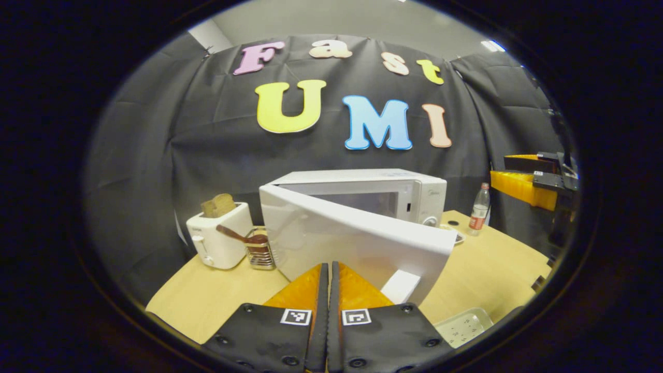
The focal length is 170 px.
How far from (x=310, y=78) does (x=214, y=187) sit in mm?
770

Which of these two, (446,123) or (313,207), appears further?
(446,123)

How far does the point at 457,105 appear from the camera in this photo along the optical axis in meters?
0.753

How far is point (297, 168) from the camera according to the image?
71.6 centimetres

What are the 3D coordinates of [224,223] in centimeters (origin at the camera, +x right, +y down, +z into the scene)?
(-29.1, 9.9, 37.1)

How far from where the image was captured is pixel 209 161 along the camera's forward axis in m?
0.615

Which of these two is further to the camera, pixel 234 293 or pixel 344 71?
pixel 344 71

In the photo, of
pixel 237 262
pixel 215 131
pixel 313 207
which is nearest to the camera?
pixel 313 207

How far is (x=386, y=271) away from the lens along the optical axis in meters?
0.125

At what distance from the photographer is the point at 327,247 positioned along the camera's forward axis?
7.03 inches

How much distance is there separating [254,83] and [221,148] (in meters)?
0.417

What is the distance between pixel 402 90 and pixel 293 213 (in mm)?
970

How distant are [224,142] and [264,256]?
0.598 meters

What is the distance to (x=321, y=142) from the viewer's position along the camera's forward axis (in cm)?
71.4

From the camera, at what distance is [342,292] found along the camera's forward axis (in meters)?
0.090

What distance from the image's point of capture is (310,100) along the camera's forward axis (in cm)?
66.7

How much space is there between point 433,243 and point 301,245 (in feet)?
0.586

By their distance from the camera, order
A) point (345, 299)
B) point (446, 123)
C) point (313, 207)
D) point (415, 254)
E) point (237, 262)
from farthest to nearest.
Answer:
point (446, 123)
point (237, 262)
point (313, 207)
point (415, 254)
point (345, 299)

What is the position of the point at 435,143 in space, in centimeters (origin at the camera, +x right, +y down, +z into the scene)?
(59.5, -30.6, 78.3)

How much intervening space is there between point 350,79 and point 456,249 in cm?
98.7

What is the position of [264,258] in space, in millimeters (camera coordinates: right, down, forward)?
(-186, 215, 398)

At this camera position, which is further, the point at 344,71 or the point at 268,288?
the point at 344,71

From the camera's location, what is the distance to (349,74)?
0.674 meters
